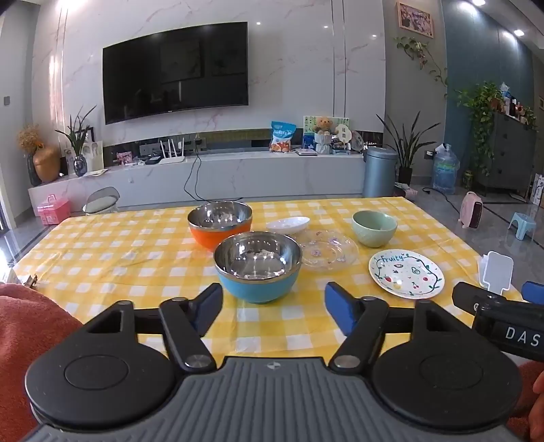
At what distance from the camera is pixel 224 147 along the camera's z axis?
197.4 centimetres

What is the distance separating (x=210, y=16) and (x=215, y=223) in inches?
75.97

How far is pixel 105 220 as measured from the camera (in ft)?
2.090

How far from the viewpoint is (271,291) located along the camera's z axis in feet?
1.062

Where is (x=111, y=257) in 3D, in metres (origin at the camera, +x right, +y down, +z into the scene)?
(-0.346, 0.065, 0.464)

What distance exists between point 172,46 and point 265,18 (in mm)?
756

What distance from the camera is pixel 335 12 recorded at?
1.492m

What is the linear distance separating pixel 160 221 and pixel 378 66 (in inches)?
84.34

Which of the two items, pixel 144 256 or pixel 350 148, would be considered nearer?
pixel 144 256

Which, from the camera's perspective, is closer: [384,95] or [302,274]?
[302,274]

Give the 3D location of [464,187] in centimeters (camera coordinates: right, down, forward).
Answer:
(217.1, -45.5, 224.1)

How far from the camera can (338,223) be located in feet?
1.990

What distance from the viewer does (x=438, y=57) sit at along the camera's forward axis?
1.672 m

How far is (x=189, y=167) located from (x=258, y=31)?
1212mm

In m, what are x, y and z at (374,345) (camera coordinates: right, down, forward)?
(0.031, 0.036, 0.067)

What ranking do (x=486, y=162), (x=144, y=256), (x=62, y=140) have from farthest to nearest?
1. (x=486, y=162)
2. (x=62, y=140)
3. (x=144, y=256)

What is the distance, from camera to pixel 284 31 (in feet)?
5.121

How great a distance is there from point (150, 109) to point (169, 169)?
1.770ft

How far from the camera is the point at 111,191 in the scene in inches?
56.39

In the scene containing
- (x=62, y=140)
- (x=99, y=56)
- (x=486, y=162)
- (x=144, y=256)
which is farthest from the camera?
(x=486, y=162)

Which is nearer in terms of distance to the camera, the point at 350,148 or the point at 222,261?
the point at 222,261

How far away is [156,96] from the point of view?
1.638m

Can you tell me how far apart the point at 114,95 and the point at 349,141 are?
1.979 metres
